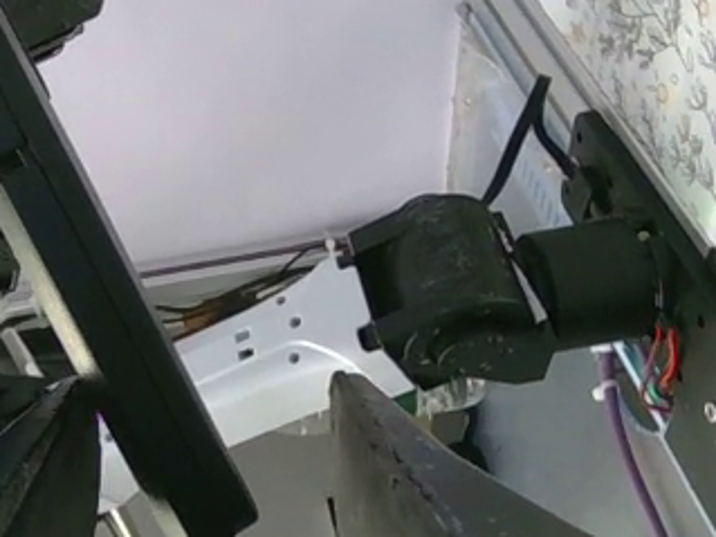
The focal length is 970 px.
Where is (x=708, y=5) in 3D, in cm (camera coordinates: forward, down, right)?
(43.9, -11.2, 14.7)

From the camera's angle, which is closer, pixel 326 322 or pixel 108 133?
pixel 326 322

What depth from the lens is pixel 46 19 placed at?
0.182m

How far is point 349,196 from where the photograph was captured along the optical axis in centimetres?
86.3

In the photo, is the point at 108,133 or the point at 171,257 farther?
the point at 171,257

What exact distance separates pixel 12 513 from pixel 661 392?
18.74 inches

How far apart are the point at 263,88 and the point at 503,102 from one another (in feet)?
0.611

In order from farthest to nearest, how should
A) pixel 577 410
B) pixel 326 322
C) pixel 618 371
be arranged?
pixel 577 410, pixel 618 371, pixel 326 322

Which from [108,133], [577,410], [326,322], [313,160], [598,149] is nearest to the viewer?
[326,322]

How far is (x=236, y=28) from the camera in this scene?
0.712 metres

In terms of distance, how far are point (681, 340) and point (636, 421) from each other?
9.0cm

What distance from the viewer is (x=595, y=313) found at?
1.598 ft

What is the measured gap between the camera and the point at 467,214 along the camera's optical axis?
47.7 cm

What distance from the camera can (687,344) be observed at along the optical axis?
489 mm

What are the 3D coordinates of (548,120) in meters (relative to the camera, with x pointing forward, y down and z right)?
(0.628, -0.093, 0.116)

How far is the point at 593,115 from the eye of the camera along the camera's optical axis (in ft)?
1.823

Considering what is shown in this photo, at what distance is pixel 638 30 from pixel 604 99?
0.185 feet

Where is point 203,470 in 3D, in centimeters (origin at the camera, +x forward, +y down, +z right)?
(12.1, 2.6, -2.0)

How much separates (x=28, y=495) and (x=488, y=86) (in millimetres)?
658

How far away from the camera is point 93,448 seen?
12.9cm

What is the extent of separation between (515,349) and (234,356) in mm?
134

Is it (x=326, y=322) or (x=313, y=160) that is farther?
(x=313, y=160)

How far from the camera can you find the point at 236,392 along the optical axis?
47.6cm
